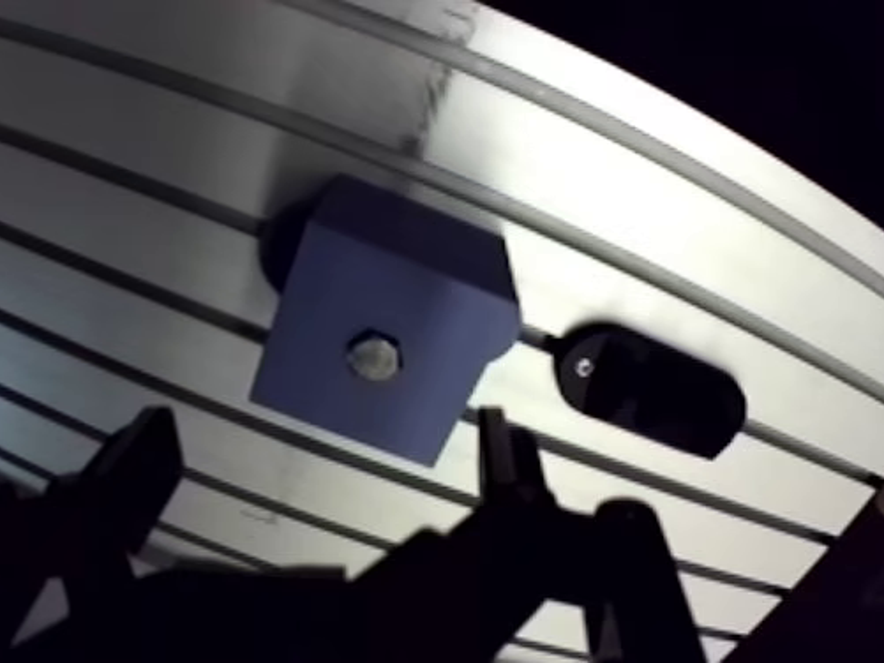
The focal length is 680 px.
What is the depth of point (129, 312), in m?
0.305
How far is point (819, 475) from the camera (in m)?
0.342
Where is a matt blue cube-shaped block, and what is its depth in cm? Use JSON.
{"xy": [399, 277], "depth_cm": 21.9}
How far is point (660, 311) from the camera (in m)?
0.299
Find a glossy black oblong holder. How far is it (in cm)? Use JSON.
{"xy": [634, 383], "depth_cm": 29.5}
